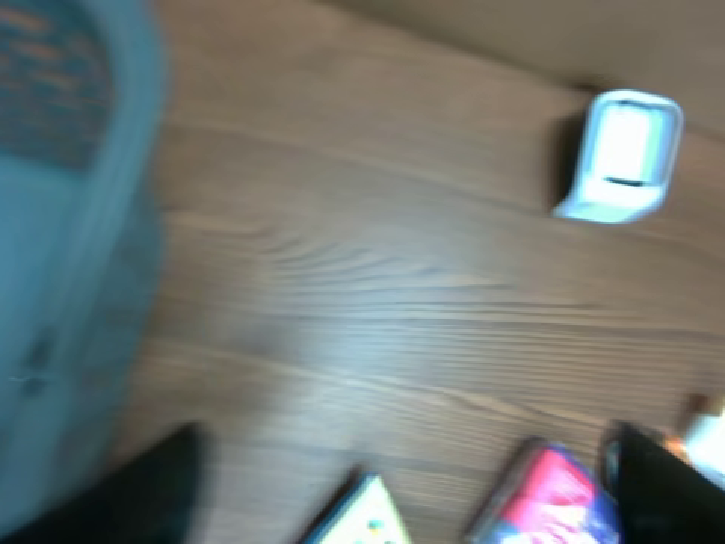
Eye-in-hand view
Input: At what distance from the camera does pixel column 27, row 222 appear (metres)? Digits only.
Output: 0.421
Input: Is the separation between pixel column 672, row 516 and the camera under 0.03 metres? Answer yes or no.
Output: no
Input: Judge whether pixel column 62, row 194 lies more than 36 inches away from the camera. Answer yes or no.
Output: no
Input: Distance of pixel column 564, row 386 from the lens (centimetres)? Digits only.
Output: 51.4
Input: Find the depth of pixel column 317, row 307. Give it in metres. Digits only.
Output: 0.480
